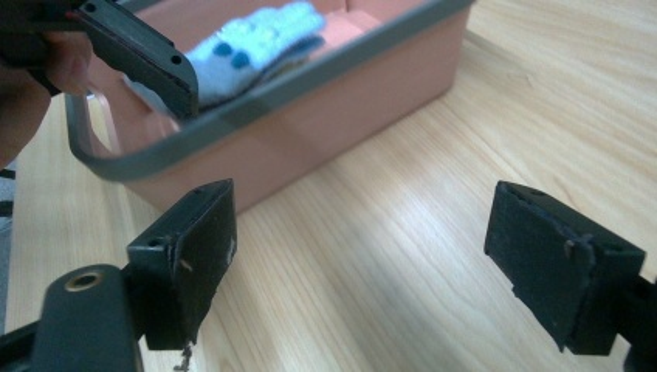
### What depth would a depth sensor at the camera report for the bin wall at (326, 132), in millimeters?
223 mm.

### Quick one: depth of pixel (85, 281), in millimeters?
61 mm.

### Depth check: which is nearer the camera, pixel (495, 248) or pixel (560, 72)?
Pixel (495, 248).

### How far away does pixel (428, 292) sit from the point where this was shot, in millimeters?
186 mm.

